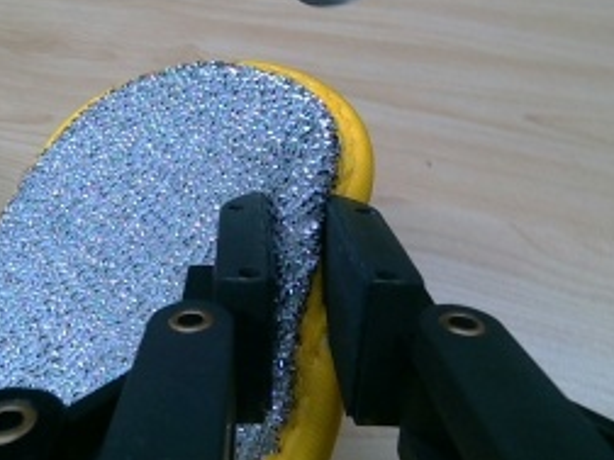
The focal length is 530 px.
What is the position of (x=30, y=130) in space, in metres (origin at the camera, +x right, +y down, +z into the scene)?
(-0.163, -0.059, 0.296)

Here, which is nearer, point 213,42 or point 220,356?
point 220,356

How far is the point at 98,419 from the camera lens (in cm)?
6.3

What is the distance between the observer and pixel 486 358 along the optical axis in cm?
6.6

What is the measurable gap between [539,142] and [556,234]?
0.05 meters

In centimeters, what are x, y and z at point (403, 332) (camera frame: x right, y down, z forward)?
(1.3, 1.4, 7.7)

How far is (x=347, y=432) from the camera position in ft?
0.63

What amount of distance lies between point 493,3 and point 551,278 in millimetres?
172

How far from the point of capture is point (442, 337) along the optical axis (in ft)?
0.23

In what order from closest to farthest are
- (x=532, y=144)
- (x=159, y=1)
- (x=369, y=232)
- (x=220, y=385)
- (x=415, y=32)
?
1. (x=220, y=385)
2. (x=369, y=232)
3. (x=532, y=144)
4. (x=415, y=32)
5. (x=159, y=1)

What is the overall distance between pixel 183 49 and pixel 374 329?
285 millimetres

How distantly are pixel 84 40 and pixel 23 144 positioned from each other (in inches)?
3.68

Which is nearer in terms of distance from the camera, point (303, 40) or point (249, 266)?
point (249, 266)

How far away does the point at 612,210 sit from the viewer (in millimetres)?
226

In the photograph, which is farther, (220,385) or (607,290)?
(607,290)

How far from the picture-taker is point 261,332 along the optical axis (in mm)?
77

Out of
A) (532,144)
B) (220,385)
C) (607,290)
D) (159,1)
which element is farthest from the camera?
(159,1)

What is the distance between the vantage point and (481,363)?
2.55 inches

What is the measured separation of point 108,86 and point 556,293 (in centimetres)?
26.0

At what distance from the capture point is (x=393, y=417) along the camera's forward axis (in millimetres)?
81

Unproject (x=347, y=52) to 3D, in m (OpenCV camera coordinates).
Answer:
(0.022, -0.099, 0.297)

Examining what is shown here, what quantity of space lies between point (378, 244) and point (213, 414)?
41 millimetres

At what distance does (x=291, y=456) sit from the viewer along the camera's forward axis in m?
0.08
